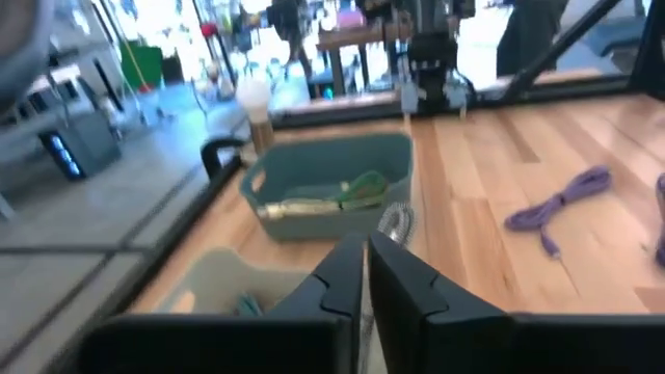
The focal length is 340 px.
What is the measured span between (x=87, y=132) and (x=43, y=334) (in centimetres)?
221.0

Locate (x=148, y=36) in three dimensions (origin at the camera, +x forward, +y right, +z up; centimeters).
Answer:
(426.7, -238.8, 196.6)

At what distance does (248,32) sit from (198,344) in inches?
167.93

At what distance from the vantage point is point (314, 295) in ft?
0.21

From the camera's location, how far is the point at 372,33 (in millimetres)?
1823

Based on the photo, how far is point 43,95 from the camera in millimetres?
3190

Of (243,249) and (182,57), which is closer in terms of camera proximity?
(243,249)

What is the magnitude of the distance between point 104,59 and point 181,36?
93.0cm

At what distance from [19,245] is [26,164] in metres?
1.73

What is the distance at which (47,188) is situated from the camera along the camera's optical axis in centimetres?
311.4

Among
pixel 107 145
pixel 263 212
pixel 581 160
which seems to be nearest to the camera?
pixel 263 212

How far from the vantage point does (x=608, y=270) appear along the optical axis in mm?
305

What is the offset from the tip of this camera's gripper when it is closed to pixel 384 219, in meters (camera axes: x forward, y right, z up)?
(0.150, 0.029, -0.003)

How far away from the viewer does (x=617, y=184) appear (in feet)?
1.33

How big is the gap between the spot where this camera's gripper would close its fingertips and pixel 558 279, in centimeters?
28.6

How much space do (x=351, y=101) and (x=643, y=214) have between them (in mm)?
594

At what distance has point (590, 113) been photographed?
572 millimetres

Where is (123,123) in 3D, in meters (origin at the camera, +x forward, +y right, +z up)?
(4.046, -2.564, 0.816)

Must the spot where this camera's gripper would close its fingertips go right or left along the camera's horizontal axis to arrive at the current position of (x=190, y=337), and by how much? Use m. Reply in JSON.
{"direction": "left", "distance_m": 0.025}

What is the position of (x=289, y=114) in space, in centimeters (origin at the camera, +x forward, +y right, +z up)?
(81.1, -10.9, 18.2)

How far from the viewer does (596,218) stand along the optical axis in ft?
1.19

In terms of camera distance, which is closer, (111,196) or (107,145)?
(111,196)

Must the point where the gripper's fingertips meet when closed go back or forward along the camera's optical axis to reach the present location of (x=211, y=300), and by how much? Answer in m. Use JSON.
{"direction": "forward", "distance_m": 0.196}

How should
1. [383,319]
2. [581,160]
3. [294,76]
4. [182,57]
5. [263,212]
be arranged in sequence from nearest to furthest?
[383,319]
[263,212]
[581,160]
[294,76]
[182,57]

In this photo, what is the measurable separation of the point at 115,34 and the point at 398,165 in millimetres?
4961

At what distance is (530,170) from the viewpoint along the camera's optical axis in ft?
1.51
